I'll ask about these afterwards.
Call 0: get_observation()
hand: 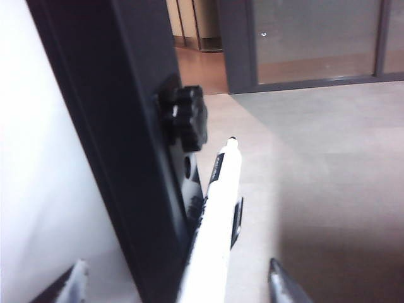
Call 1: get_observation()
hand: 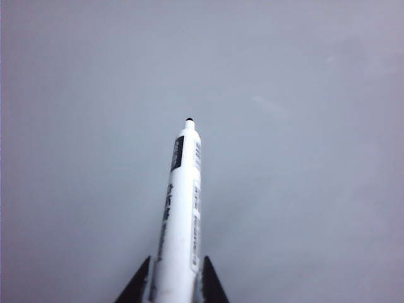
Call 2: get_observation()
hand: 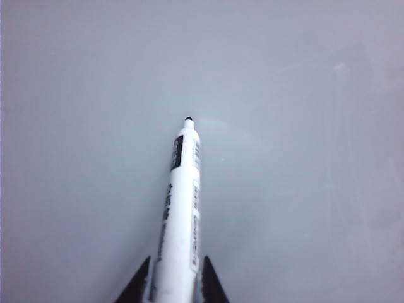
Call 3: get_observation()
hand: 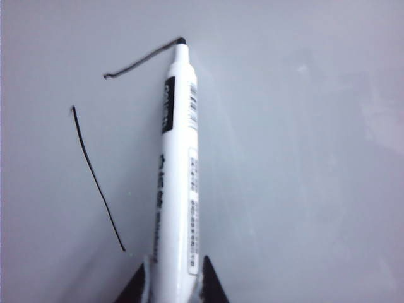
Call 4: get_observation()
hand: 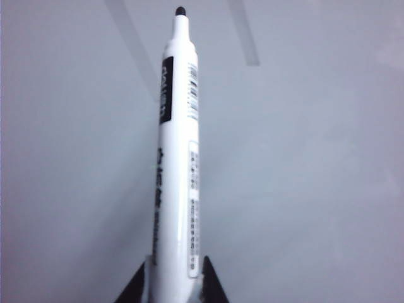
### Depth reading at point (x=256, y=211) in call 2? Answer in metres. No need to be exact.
0.2

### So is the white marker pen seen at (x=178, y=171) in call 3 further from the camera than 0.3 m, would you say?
no

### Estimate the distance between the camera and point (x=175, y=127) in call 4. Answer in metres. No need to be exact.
0.1

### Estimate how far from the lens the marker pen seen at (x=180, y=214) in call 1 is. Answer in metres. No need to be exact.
0.1

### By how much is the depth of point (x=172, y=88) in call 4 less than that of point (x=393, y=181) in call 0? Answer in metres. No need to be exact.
1.3

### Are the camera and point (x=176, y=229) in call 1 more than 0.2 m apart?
no

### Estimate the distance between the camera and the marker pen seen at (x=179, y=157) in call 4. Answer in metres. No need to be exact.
0.1

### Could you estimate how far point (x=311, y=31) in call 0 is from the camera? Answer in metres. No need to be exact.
2.3

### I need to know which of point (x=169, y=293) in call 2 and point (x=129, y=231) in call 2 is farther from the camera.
point (x=129, y=231) in call 2

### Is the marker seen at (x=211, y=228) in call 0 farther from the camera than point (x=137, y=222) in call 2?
no

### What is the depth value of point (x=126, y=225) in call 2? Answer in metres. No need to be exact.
0.2

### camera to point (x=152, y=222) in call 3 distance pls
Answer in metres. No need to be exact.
0.2

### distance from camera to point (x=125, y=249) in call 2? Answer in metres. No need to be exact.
0.2

